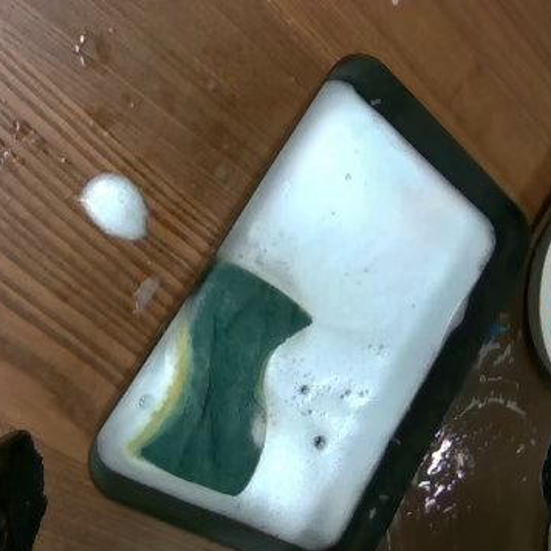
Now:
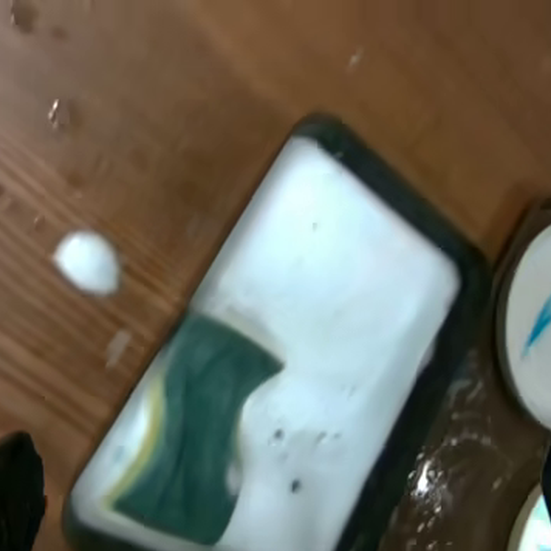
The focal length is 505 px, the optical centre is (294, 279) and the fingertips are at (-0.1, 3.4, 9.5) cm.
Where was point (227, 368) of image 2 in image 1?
[255, 319]
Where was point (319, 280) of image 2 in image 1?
[350, 234]
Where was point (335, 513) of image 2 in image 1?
[357, 470]
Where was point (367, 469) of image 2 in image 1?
[392, 429]
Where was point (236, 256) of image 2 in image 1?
[266, 205]
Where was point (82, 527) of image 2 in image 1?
[109, 471]
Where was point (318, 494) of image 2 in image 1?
[341, 451]
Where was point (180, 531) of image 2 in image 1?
[204, 481]
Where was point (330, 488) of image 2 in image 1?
[354, 446]
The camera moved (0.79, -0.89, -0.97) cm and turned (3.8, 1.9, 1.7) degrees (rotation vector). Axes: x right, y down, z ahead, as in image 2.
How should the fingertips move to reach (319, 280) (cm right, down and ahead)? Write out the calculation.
Match in image 1: (350, 234)
Lens distortion: small
With the camera's turn undone = (350, 234) rotated by (-3.8, -1.9, -1.7) degrees = (332, 266)
Parallax in y = 266 - 280 = -14 px
Pixels from centre = 266 - 279 = -13 px
Depth = (focal length · move down - pixels from centre · move ahead) / parallax = (505 · (-0.89) - (-13) · (-0.97)) / (-14) = (-449.45 - 12.61) / (-14) = -462.06 / (-14) = 33.0 cm
Right of the camera = (x - centre x) · depth / focal length = (319 - 294) · 33.0 / 505 = 1.6 cm
Down from the camera = (y - centre y) · depth / focal length = (280 - 279) · 33.0 / 505 = 0.1 cm
Offset = (right, down, depth) - fingertips = (1.6, 0.1, 33.0) - (-0.1, 3.4, 9.5) = (1.7, -3.3, 23.5) cm
Between the fingers? no
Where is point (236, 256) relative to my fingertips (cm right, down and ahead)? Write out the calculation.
Match in image 1: (266, 205)
Lens distortion: small
With the camera's turn undone = (266, 205) rotated by (-3.8, -1.9, -1.7) degrees = (248, 240)
Parallax in y = 240 - 256 = -16 px
Pixels from centre = 240 - 279 = -39 px
Depth = (focal length · move down - pixels from centre · move ahead) / parallax = (505 · (-0.89) - (-39) · (-0.97)) / (-16) = (-449.45 - 37.83) / (-16) = -487.28 / (-16) = 30.5 cm
Right of the camera = (x - centre x) · depth / focal length = (236 - 294) · 30.5 / 505 = -3.5 cm
Down from the camera = (y - centre y) · depth / focal length = (256 - 279) · 30.5 / 505 = -1.4 cm
Offset = (right, down, depth) - fingertips = (-3.5, -1.4, 30.5) - (-0.1, 3.4, 9.5) = (-3.4, -4.8, 21.0) cm
Between the fingers? no
